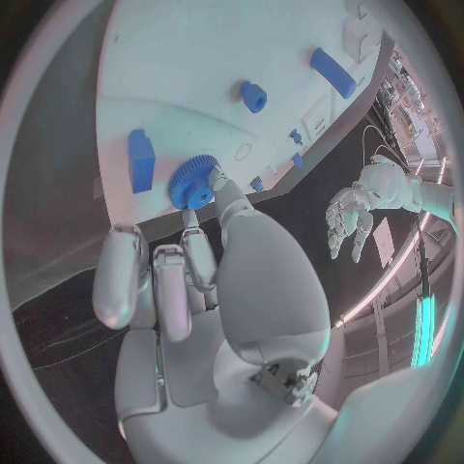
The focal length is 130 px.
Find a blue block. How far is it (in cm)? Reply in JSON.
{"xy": [141, 160], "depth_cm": 5.5}
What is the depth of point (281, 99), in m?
0.10
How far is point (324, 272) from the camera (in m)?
0.80
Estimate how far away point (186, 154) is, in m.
0.10
